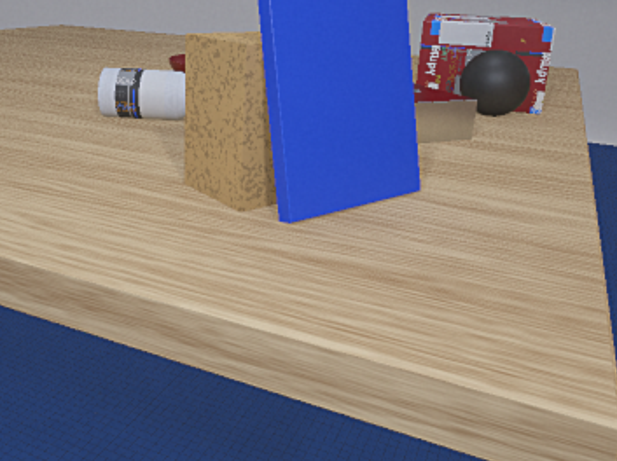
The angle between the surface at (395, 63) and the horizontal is 77°.
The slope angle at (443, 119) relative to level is 90°.
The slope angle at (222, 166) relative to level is 90°.
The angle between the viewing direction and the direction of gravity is 68°.
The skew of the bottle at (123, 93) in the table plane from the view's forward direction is 89°.
